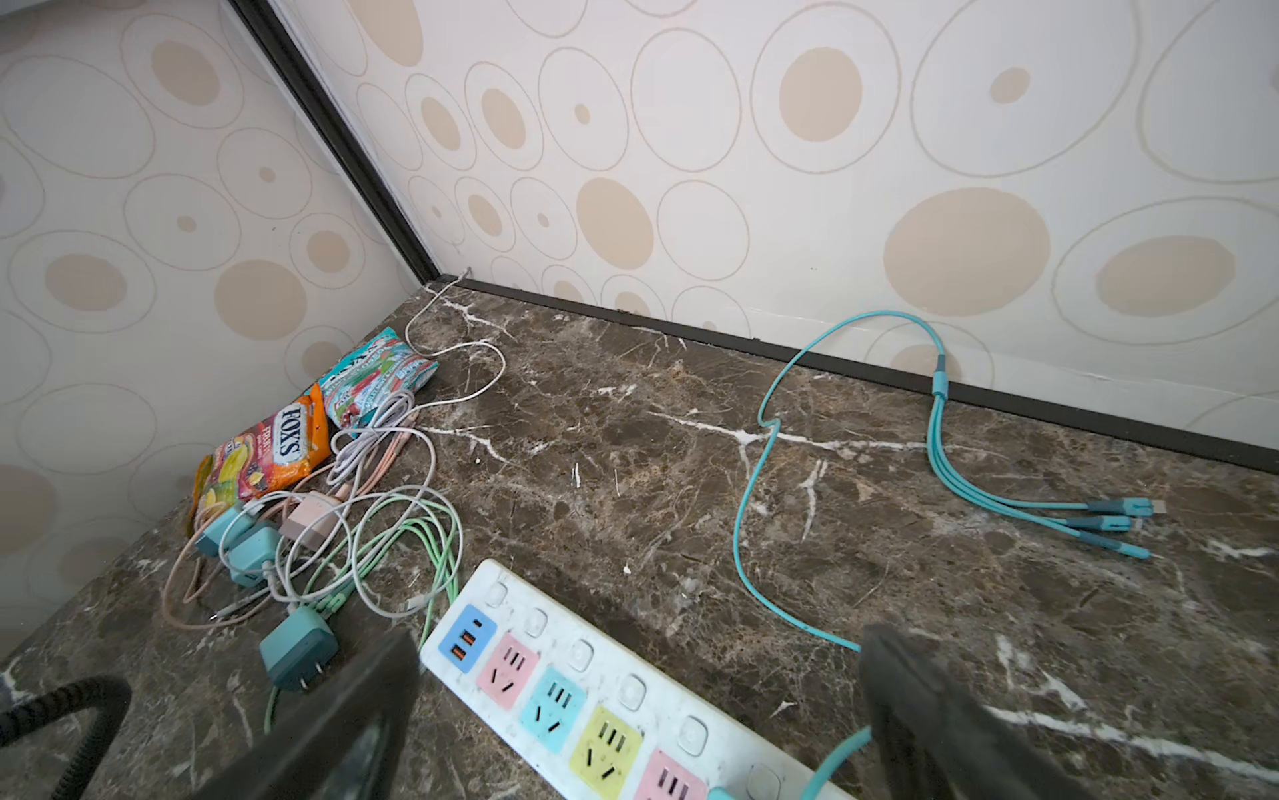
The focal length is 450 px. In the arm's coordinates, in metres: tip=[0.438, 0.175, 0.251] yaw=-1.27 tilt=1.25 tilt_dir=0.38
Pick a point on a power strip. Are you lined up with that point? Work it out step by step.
Power strip: pixel (619, 737)
Where the gripper would land if lowered vertically: (727, 775)
Offset right in the picture ≈ -0.059 m
Offset up in the picture ≈ 0.018 m
Picture right, in the arm's axes = (cos(yaw), sin(yaw)) = (cos(-1.27), sin(-1.27)) = (0.296, -0.955)
Picture up, in the arm's axes = (-sin(yaw), cos(yaw)) = (0.955, 0.296)
Move = offset right × picture right + offset up × picture up = -0.059 × (0.296, -0.955) + 0.018 × (0.955, 0.296) = (0.000, 0.062) m
New position = tip + move = (0.438, 0.175) + (0.000, 0.062) = (0.438, 0.237) m
Distance to move = √(0.000² + 0.062²) = 0.062 m
Lined up (within 0.02 m)? 0.062 ≥ 0.02, so no
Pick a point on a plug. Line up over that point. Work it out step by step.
Plug: pixel (300, 645)
Where the gripper would land if lowered vertically: (727, 775)
Offset right in the picture ≈ -0.324 m
Offset up in the picture ≈ 0.085 m
Picture right, in the arm's axes = (cos(yaw), sin(yaw)) = (cos(-1.27), sin(-1.27)) = (0.296, -0.955)
Picture up, in the arm's axes = (-sin(yaw), cos(yaw)) = (0.955, 0.296)
Move = offset right × picture right + offset up × picture up = -0.324 × (0.296, -0.955) + 0.085 × (0.955, 0.296) = (-0.015, 0.335) m
New position = tip + move = (0.438, 0.175) + (-0.015, 0.335) = (0.423, 0.510) m
Distance to move = √((-0.015)² + 0.335²) = 0.335 m
Already lined up (within 0.02 m)? 0.335 ≥ 0.02, so no
